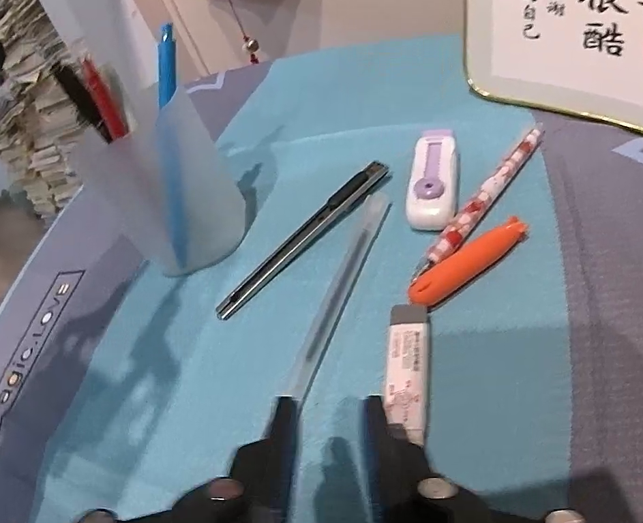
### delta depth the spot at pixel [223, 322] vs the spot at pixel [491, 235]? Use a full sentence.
Measured from the camera, the spot at pixel [223, 322] sits behind the spot at pixel [491, 235] by 0.029 metres.

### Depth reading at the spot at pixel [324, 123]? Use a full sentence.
From the viewpoint of this photo, the spot at pixel [324, 123] is 0.308 metres away.

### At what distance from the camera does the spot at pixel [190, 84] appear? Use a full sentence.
The range from the camera to the spot at pixel [190, 84] is 0.492 metres.

